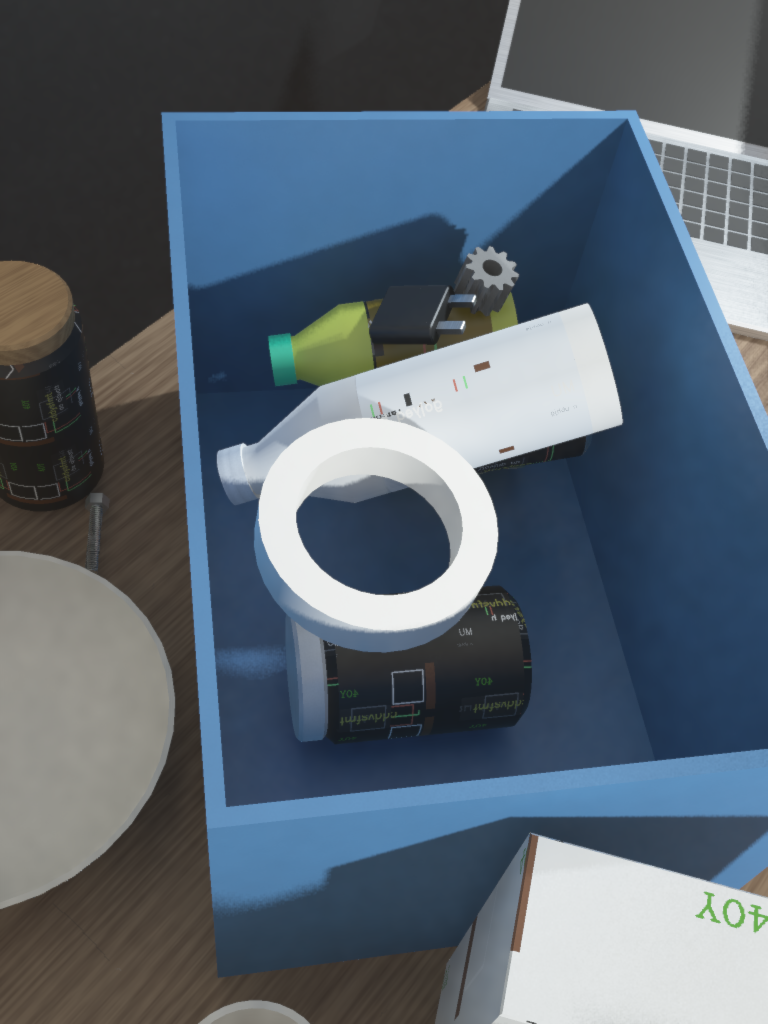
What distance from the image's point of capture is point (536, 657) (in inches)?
26.50

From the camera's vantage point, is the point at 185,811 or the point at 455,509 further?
the point at 185,811

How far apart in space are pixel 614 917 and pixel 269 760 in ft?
0.882

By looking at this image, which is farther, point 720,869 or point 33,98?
point 33,98

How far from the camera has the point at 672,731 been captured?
61.7 centimetres

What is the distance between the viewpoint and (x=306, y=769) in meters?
0.619

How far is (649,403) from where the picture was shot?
619 mm

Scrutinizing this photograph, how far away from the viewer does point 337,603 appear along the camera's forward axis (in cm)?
47.9

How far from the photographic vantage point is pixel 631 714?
658 millimetres

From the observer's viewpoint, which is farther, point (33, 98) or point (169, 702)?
point (33, 98)

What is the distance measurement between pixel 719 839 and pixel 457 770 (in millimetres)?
178

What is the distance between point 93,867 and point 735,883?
323 mm

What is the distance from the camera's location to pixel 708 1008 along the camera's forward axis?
0.378m

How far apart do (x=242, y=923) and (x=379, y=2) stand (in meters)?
0.999

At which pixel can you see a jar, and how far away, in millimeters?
(414, 680), 579 millimeters

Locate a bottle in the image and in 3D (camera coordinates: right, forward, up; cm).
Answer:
(457,402), at (3.6, 54.5, 5.3)

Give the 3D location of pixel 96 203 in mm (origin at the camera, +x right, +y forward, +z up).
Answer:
(-257, 1008, 276)

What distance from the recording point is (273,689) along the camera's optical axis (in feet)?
2.112

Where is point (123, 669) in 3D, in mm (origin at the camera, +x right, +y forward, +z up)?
(-142, 616, -86)
